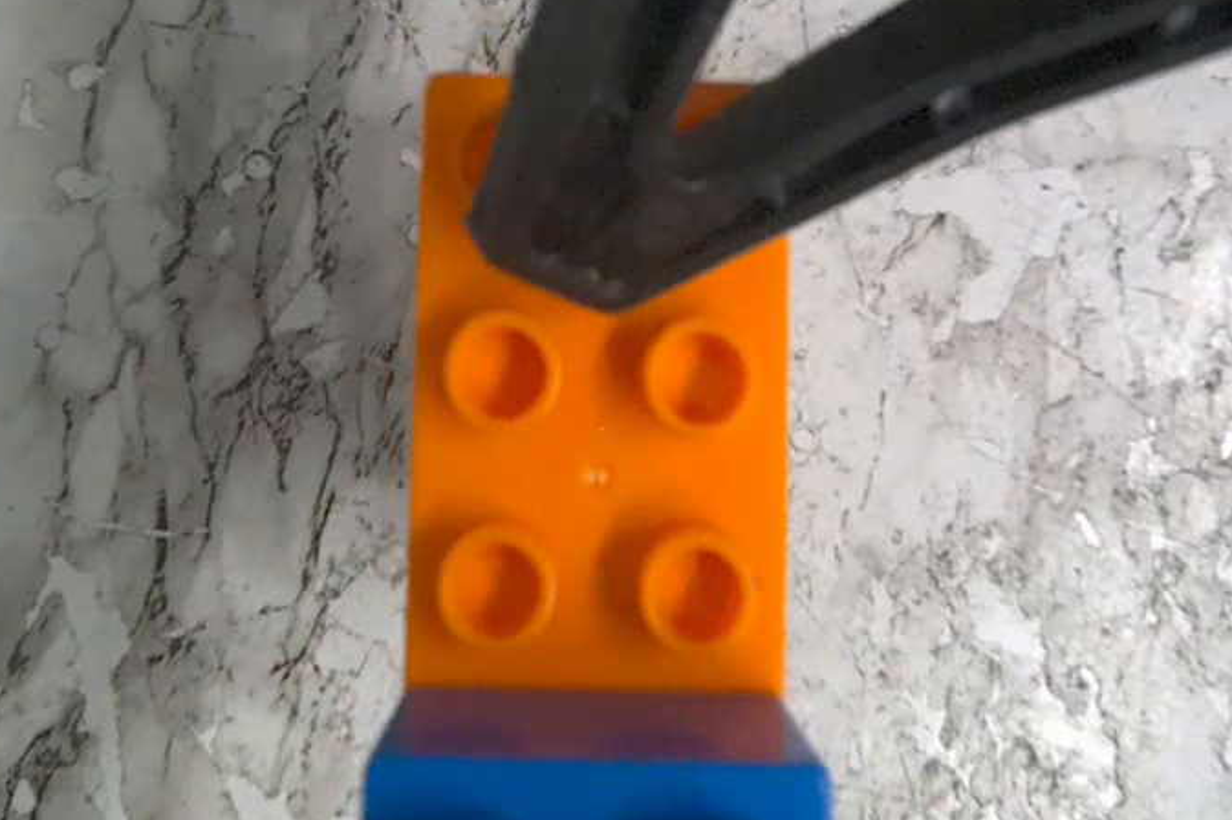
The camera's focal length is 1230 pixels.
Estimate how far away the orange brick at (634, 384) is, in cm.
9.9
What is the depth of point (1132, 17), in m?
0.08
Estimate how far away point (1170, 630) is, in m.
0.22
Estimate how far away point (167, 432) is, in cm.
21.7
